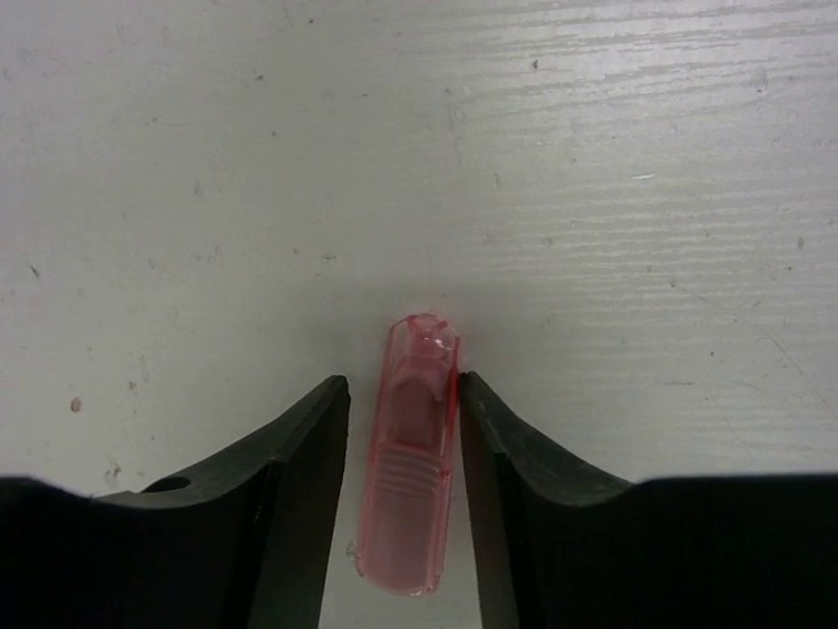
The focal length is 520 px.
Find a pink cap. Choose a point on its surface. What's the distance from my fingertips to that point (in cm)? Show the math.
Where the fingertips would meet: at (403, 385), depth ~ 14.9 cm
Pink cap: at (407, 472), depth ~ 15.0 cm
Ahead = object depth - fingertip depth = 15.0 - 14.9 = 0.1 cm
Right of the fingertips ~ 0.1 cm
Down from the fingertips ~ 2.5 cm
Distance = sqrt(ahead**2 + right**2 + down**2) = sqrt(0.1**2 + 0.1**2 + 2.5**2) = 2.5 cm
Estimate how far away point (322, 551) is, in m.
0.109
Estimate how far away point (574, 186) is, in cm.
13.3
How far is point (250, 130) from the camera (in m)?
0.146
